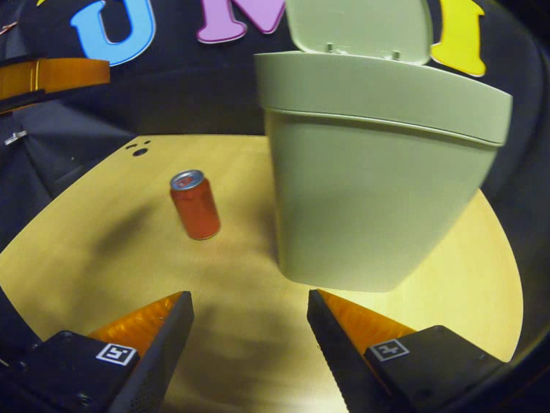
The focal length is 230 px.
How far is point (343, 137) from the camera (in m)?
0.141
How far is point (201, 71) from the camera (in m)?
0.504
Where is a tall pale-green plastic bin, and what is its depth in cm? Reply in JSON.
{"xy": [386, 126], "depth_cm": 12.3}
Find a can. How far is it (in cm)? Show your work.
Position in the image: (189, 186)
Opposite edges: (176, 210), (213, 200)
Size in pixels = √((213 - 176)² + (210 - 200)²) = 38 px
Real size ≈ 5.7 cm
Depth = focal length · real size / size in pixels = 230 · 5.7 / 38 = 34.5 cm
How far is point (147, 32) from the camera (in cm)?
40.1
